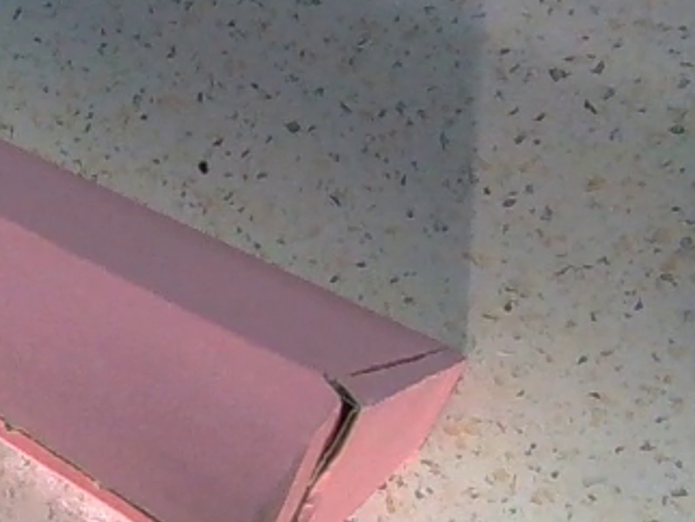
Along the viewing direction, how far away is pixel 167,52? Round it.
around 10 inches
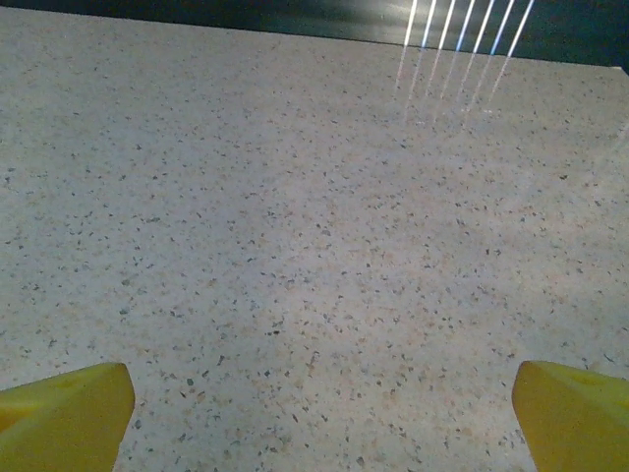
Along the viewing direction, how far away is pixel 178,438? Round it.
around 6 inches
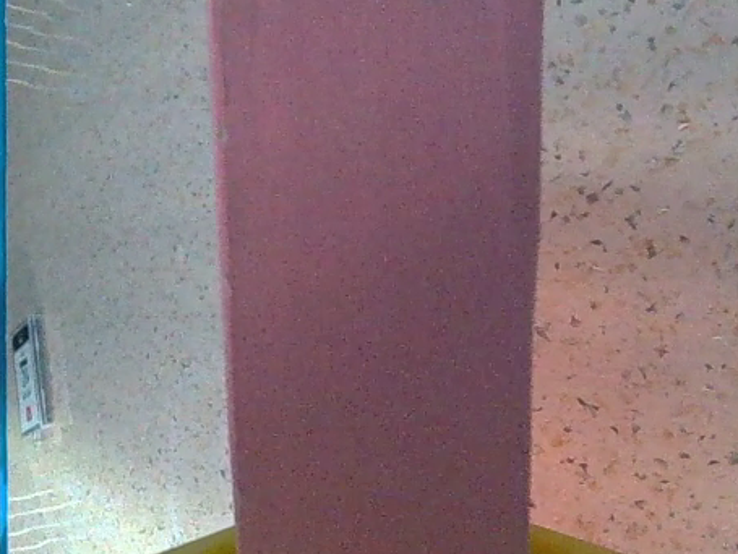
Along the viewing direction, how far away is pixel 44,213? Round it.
around 20 inches
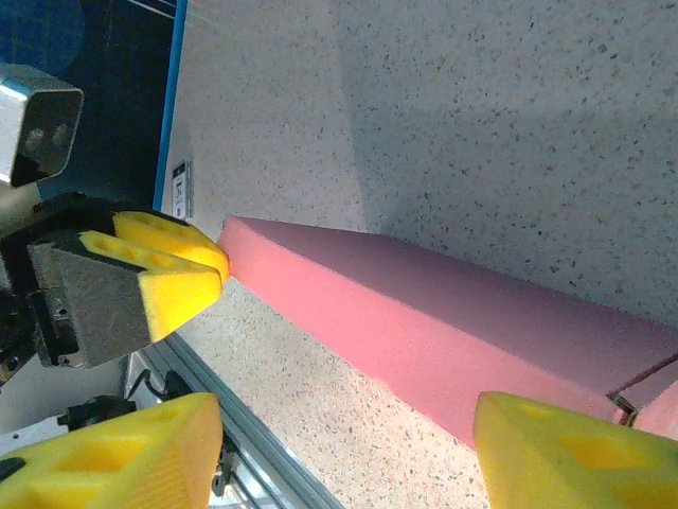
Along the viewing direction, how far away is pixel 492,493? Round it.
around 3 inches
